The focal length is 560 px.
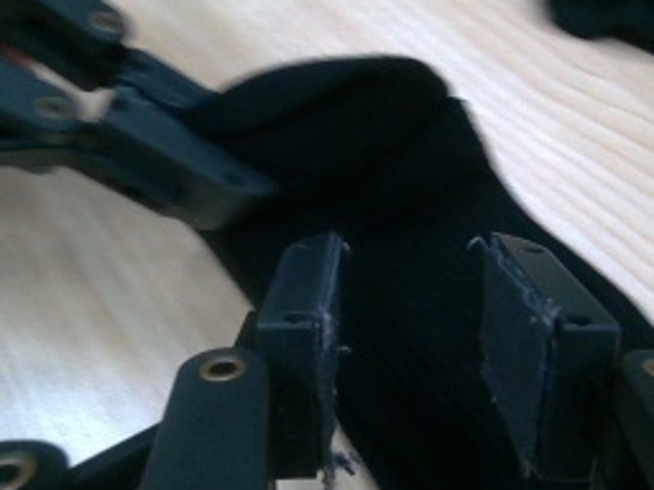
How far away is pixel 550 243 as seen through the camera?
0.160 meters

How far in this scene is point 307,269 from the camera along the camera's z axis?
85mm

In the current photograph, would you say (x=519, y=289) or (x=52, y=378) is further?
(x=52, y=378)

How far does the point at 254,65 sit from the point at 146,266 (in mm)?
87

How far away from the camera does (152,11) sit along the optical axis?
0.226 m

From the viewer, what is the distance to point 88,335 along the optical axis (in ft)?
0.520

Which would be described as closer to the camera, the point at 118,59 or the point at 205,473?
the point at 205,473

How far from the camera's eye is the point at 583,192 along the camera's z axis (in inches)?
6.67

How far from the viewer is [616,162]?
0.174 m

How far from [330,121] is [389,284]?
2.10 inches

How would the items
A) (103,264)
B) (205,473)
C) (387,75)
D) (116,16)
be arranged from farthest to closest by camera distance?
1. (103,264)
2. (116,16)
3. (387,75)
4. (205,473)

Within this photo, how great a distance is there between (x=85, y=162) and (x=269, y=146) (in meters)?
0.038

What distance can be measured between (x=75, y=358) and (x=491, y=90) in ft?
0.516

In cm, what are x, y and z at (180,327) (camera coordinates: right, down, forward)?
(-4.1, 2.3, 15.7)

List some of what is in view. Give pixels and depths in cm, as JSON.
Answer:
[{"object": "sock", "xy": [404, 169], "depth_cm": 14.1}]

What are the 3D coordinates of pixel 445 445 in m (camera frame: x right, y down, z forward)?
(0.025, 0.043, 0.116)

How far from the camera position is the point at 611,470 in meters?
0.064

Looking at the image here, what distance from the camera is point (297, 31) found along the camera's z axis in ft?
0.704
